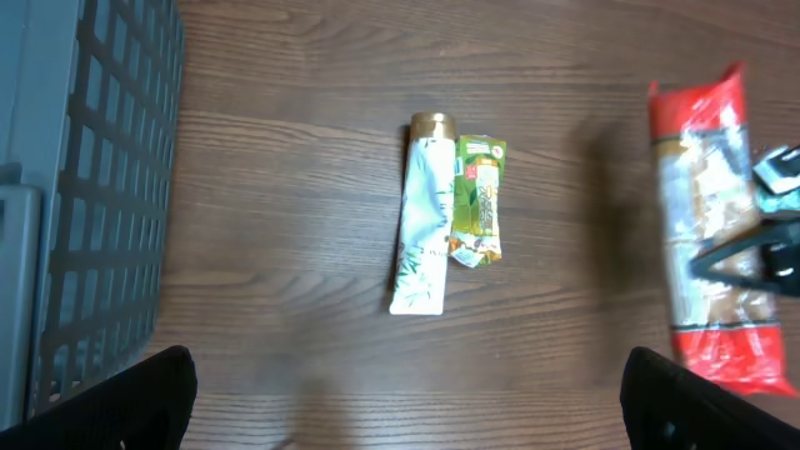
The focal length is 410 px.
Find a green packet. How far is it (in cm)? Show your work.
Location: (479, 150)
Opposite edges: (474, 267), (480, 137)
Size in pixels = √((480 - 474)² + (267 - 137)²) = 130 px
Actual size ≈ 13.9 cm
Depth = focal length × actual size / size in pixels = 410 × 13.9 / 130 = 43.8 cm
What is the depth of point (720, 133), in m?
0.359
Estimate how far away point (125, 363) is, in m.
0.294
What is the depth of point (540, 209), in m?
0.490
